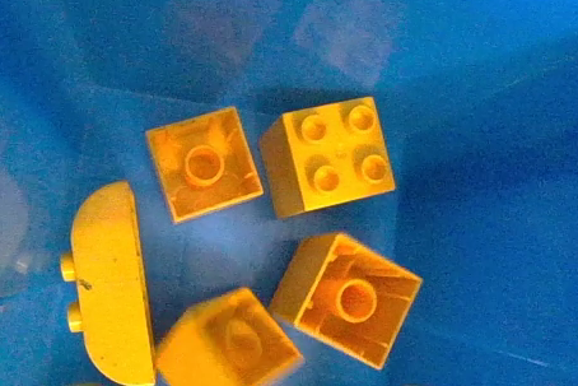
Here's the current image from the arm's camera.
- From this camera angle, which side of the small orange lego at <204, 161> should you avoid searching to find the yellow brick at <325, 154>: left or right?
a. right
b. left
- b. left
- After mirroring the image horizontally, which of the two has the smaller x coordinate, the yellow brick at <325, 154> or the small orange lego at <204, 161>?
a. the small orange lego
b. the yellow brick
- b. the yellow brick
